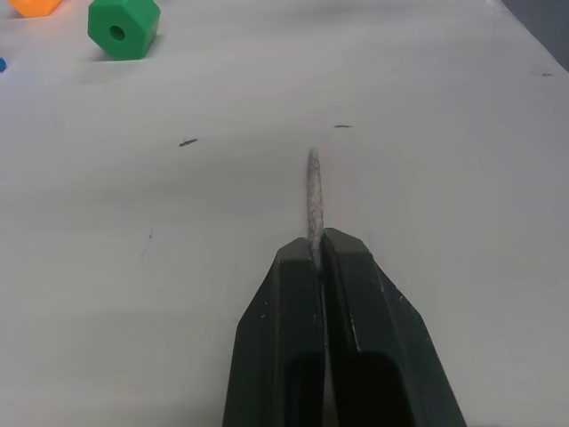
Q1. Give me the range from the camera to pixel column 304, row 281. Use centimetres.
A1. 7.1 cm

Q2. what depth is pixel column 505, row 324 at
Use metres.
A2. 0.090 m

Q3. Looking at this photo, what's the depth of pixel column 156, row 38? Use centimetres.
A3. 21.0 cm

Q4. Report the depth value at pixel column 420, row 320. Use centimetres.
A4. 6.6 cm

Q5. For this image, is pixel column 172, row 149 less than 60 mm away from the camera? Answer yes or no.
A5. no

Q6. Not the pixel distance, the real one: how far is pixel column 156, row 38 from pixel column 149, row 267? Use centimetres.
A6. 16.2 cm

